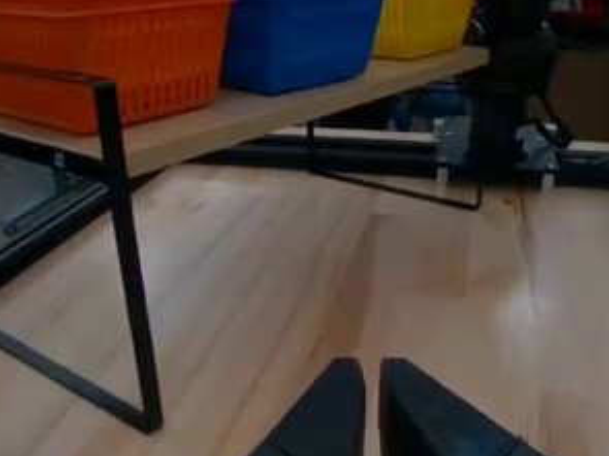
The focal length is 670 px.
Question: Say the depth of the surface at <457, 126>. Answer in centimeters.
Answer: Its depth is about 71.7 centimeters.

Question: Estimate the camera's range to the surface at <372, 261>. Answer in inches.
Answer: 20.9 inches or so.

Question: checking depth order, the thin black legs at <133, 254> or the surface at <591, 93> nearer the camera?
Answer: The thin black legs at <133, 254> is nearer the lens.

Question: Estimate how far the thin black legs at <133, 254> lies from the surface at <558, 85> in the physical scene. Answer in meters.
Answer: Looks like 2.227 meters.

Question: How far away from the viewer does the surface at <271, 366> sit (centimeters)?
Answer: Depth: 39.2 centimeters.

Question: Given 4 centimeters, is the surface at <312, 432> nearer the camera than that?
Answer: no

